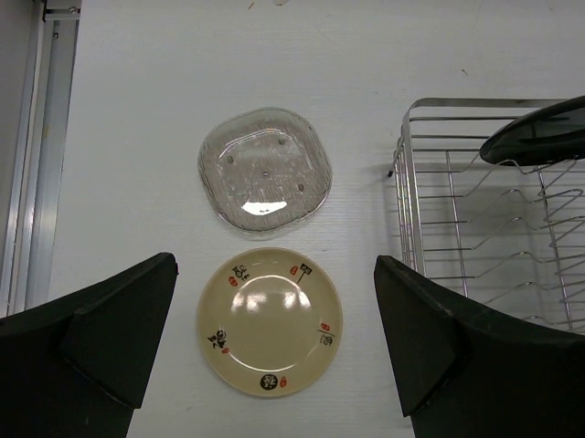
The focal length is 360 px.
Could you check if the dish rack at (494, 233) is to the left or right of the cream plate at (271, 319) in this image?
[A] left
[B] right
[B] right
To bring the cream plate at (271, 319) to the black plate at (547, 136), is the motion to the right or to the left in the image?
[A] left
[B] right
[B] right
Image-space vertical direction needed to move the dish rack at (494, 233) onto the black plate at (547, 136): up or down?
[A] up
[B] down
[A] up
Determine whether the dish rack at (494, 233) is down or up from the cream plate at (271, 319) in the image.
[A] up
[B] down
[A] up
